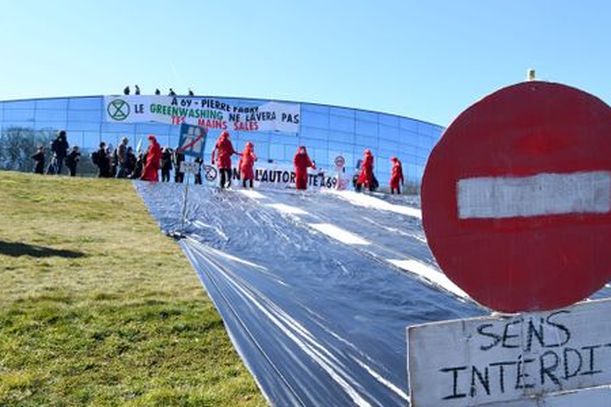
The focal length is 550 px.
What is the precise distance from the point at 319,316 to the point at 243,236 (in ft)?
14.7

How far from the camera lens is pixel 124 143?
23.6 m

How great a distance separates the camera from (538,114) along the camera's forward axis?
182cm

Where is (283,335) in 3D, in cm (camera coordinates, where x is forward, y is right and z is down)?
(436, -18, 105)

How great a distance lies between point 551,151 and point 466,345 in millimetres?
719

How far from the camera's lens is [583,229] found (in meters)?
1.88

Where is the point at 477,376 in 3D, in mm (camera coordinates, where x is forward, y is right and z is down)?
(1776, 567, 571)

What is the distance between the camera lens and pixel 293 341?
423 centimetres

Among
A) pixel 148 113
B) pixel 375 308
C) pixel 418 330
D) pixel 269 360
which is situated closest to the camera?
pixel 418 330

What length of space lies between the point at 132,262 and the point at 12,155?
1471 inches

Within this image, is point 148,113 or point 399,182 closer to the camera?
point 399,182

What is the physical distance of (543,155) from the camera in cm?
185

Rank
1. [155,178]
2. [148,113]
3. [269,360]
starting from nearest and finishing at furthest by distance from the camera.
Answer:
[269,360] → [155,178] → [148,113]

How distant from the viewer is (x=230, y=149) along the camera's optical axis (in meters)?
20.1

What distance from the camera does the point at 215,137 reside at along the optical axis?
38.0 meters

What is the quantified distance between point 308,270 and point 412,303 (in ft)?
5.54

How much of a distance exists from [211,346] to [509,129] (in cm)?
335

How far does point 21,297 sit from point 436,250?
5.08m

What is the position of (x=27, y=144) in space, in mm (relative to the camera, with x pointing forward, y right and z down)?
(40083, -19489, -4125)

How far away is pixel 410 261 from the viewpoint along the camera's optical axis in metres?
7.14

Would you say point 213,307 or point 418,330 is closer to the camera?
point 418,330

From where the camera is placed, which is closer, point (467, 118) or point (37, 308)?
point (467, 118)

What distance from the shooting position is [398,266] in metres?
6.83
